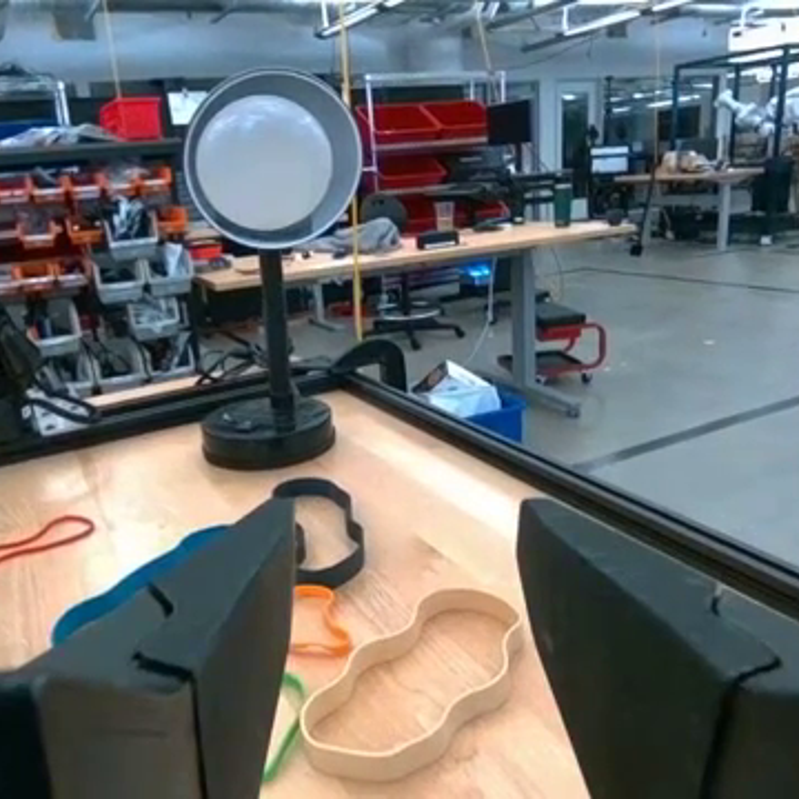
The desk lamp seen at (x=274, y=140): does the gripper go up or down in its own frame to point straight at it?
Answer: up
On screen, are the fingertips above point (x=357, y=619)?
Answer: yes
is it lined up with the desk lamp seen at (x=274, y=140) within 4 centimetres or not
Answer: no
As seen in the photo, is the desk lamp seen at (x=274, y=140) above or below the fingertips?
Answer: above
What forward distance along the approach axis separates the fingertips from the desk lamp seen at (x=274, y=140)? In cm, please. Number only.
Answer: 42.7
